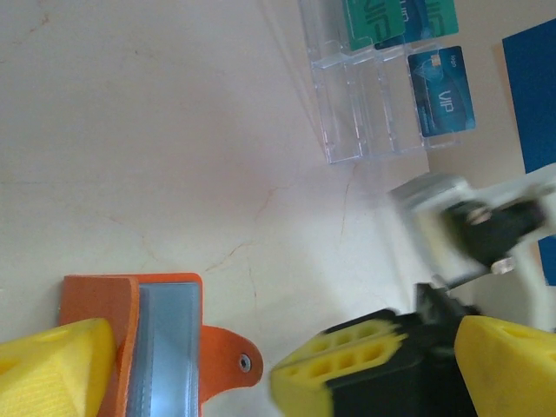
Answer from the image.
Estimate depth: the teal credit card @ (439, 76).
Approx. 0.340 m

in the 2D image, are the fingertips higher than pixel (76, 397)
Yes

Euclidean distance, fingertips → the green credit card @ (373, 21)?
Approx. 0.341 m

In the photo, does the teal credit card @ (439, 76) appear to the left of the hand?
No

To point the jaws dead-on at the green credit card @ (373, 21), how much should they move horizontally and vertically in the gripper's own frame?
0.091 m right, then 0.093 m up

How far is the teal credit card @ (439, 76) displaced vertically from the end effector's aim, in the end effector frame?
0.044 m up

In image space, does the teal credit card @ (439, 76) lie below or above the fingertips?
Above

